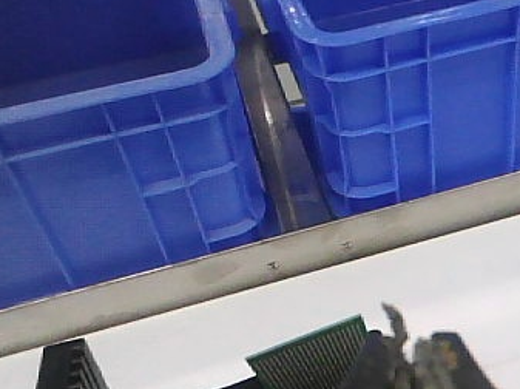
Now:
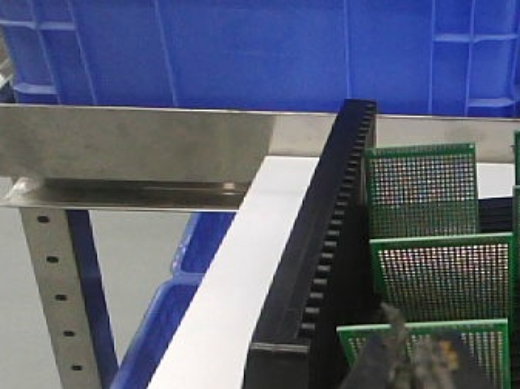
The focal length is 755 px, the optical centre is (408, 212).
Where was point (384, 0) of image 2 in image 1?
[68, 173]
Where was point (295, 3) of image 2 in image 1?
out of view
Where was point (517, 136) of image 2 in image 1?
[250, 357]
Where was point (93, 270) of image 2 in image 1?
out of view
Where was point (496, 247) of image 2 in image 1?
out of view
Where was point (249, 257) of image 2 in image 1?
out of view
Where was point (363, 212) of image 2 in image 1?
out of view
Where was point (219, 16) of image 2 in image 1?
out of view
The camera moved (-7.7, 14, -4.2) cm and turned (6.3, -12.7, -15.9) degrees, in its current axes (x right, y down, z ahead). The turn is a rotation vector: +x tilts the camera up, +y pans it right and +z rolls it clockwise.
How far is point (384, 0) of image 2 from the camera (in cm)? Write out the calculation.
Match in image 1: (68, 173)
Lens distortion: small
With the camera's turn undone = (68, 173) rotated by (-6.3, 12.7, 15.9) degrees = (264, 192)
Parallax in y = 192 - 0 = 192 px
Pixels from centre = 192 - 212 = -20 px
Depth = (focal length * move down - pixels from centre * move ahead) / parallax = (755 * 14 - (-20) * (-4.2)) / 192 = (10570 - 84) / 192 = 10486 / 192 = 54.6 cm
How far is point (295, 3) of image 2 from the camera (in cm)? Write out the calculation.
Match in image 1: out of view, so can't triangulate
Depth ~ 55.0 cm
